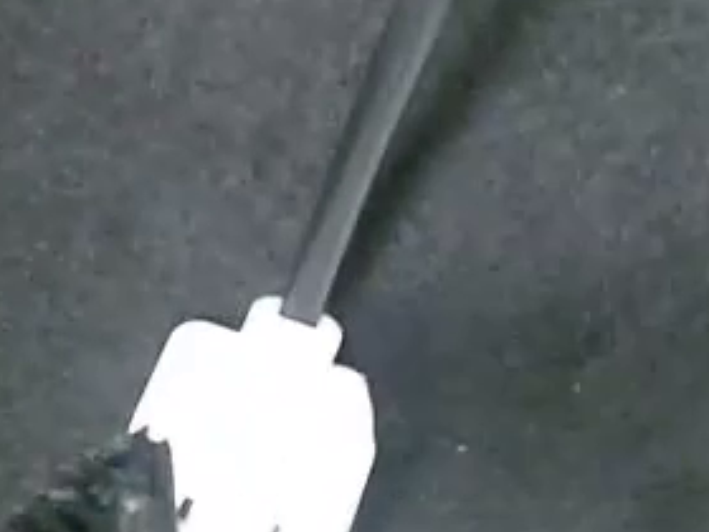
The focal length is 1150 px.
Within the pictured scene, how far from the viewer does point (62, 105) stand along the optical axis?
0.439ft

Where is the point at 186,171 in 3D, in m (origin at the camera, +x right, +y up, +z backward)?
(-0.020, 0.011, -0.137)

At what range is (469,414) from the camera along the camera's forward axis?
15.2 centimetres

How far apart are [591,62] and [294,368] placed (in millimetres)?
49

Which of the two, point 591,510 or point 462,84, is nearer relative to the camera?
point 462,84

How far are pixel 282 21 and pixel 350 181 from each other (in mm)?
20

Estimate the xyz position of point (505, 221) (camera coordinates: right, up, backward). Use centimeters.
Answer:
(1.8, 0.5, -14.2)

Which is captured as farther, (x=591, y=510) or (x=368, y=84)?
(x=591, y=510)

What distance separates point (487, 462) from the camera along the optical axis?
15.5cm

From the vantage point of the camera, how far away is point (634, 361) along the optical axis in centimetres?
15.0

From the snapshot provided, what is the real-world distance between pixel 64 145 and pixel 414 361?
0.168 ft

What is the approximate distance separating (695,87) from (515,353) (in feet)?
0.126

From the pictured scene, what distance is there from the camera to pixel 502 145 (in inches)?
5.44

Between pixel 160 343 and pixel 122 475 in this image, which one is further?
pixel 160 343

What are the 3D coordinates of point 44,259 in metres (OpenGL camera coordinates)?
(-0.039, 0.001, -0.141)

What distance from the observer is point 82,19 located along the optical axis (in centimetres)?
13.0

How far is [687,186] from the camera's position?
0.141 metres

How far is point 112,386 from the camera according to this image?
0.485ft

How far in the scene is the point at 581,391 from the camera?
15.1cm

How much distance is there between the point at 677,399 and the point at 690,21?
48 mm
